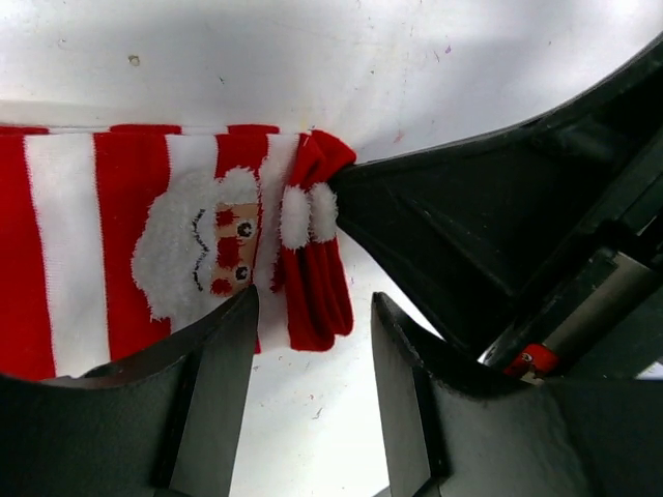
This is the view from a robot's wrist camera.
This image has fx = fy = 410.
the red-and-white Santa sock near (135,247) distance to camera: 12 cm
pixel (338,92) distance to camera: 15 cm
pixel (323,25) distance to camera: 14 cm
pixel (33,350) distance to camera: 11 cm
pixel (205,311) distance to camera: 14 cm
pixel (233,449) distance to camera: 12 cm
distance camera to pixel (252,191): 13 cm
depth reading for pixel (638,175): 8 cm
